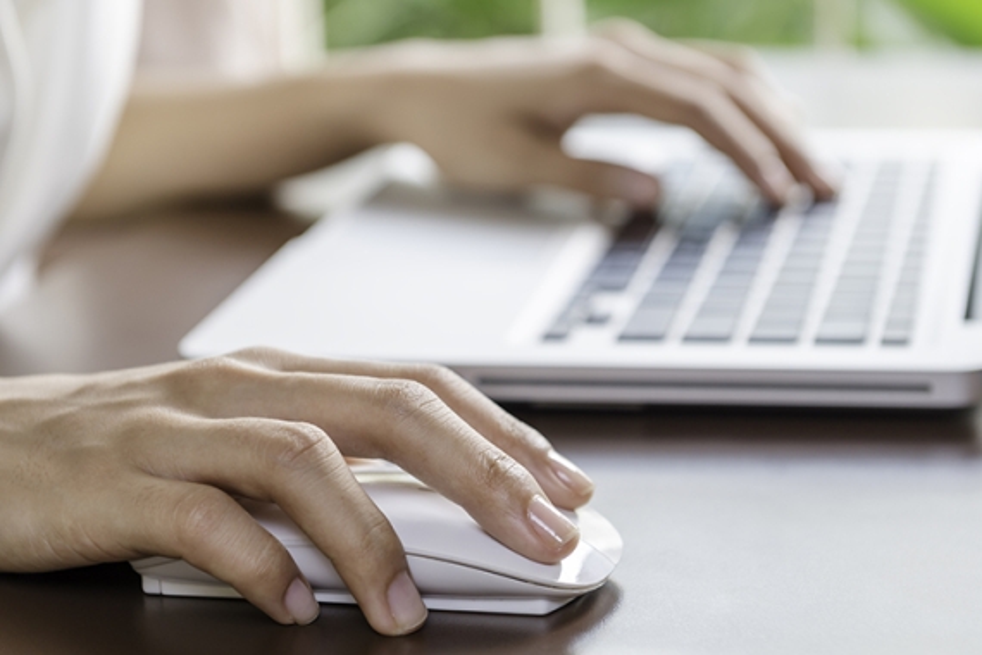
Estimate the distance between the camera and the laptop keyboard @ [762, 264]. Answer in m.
0.603 m

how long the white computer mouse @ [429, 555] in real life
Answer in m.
0.108 m

